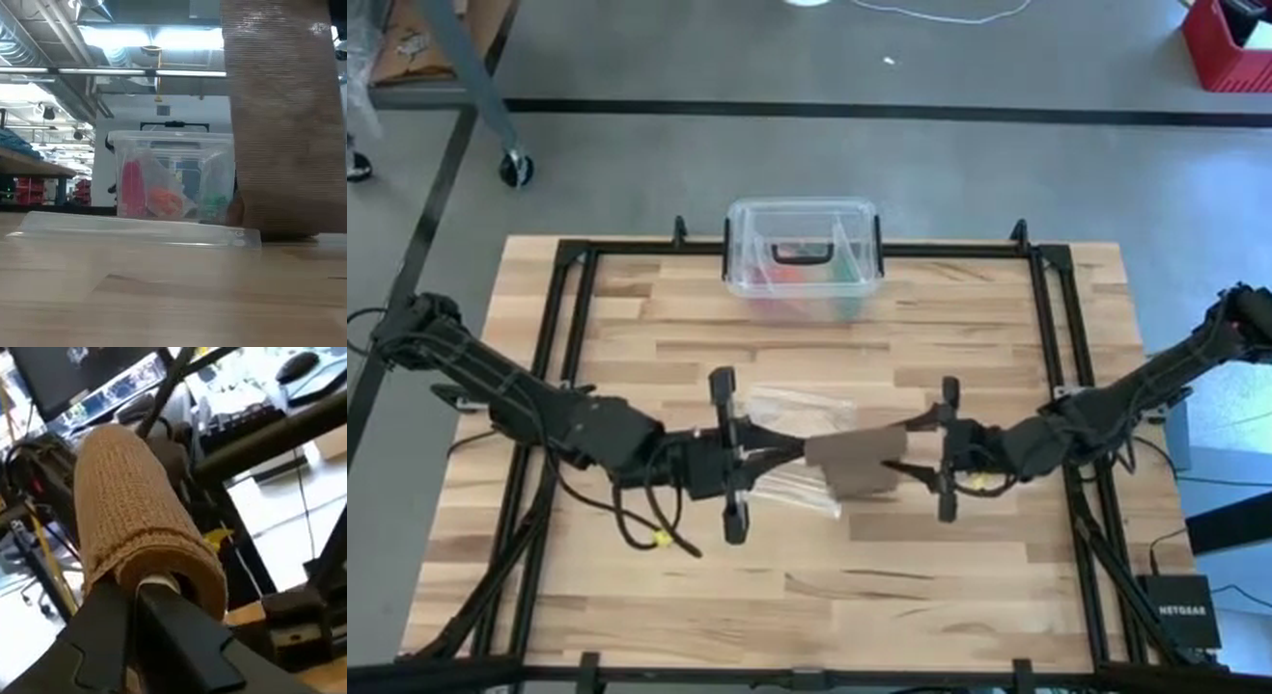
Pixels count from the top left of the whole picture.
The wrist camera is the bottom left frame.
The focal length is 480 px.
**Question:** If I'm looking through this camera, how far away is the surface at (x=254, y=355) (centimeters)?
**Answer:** 333.4 cm

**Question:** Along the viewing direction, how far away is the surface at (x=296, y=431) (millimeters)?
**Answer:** 919 mm

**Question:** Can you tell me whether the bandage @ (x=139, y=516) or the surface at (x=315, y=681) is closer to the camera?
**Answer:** the bandage @ (x=139, y=516)

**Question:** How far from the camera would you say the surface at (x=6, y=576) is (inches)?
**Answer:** 130.9 in

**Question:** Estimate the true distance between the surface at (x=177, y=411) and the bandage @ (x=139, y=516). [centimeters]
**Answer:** 96.3 cm

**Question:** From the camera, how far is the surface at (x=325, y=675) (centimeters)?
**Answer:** 62.4 cm

